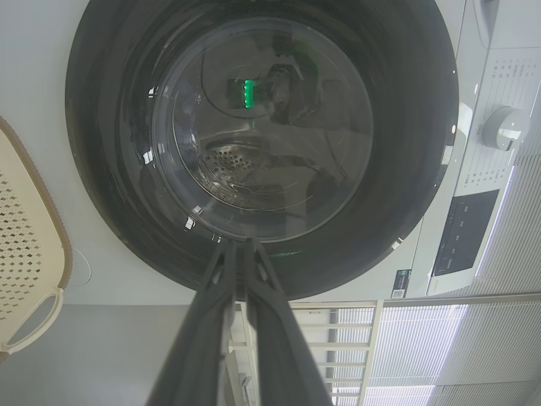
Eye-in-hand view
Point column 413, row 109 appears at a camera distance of 14 in.
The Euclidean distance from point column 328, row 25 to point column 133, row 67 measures 10 in.
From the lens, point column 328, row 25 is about 14 in away.
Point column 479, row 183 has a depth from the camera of 18 in.
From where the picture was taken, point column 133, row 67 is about 14 in away.
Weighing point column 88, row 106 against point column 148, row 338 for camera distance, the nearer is point column 88, row 106.
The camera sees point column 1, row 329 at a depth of 12 in.
